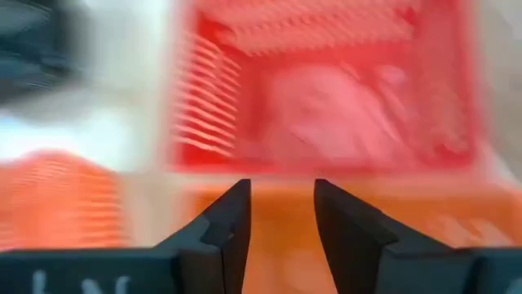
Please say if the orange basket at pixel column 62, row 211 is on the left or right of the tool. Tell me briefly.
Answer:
For the orange basket at pixel column 62, row 211, it's left.
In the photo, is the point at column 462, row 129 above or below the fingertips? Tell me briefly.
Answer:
In the photo, the point at column 462, row 129 is above the fingertips.
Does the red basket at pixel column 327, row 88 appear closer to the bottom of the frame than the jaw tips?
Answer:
No.
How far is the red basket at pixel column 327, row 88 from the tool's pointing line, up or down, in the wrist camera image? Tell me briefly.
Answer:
1.1 inches up in the wrist view.
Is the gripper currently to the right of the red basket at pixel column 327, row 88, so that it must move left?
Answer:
No.
